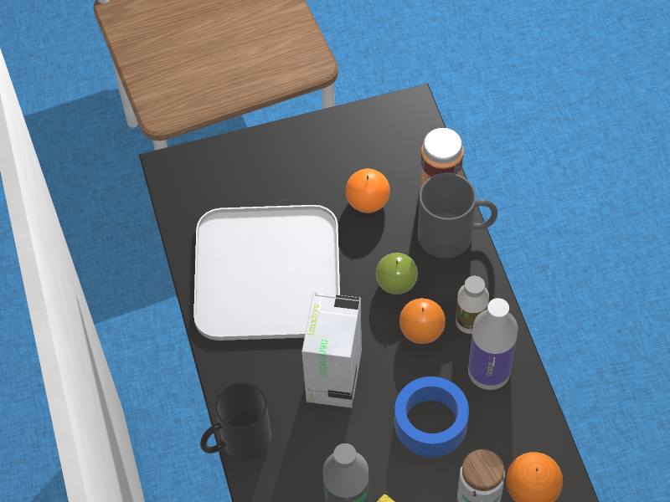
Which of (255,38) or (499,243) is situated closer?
(255,38)

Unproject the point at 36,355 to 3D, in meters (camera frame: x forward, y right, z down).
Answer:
(3.309, -0.669, 0.234)

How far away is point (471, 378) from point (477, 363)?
0.06 m

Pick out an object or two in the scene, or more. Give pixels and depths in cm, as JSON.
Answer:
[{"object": "mug", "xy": [240, 412], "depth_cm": 218.8}]

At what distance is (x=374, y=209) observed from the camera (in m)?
2.36

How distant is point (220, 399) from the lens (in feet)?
6.91

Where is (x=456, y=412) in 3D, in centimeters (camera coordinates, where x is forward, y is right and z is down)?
(217.1, 17.9, 23.8)

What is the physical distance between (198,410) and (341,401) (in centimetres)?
108.9

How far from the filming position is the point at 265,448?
2.17 meters

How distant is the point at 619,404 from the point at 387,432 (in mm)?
1163

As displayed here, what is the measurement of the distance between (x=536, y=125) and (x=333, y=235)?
137.0 cm

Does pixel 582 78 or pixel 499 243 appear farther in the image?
pixel 582 78

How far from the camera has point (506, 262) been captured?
340.7 centimetres

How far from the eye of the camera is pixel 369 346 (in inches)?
88.99

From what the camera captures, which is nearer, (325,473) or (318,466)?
(325,473)

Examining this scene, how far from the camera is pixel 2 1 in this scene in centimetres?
385.9

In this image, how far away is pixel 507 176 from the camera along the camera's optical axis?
3531 mm

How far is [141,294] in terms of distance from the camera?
3386 mm
